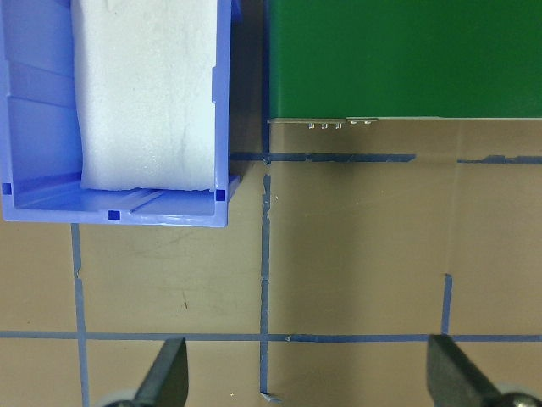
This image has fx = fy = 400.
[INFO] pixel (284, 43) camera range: 40.1 centimetres
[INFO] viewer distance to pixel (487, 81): 40.5 centimetres
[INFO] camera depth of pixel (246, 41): 45.7 centimetres
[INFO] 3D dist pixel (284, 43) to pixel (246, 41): 7.5 centimetres
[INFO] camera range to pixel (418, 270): 52.1 centimetres
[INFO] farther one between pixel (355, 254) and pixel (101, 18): pixel (355, 254)
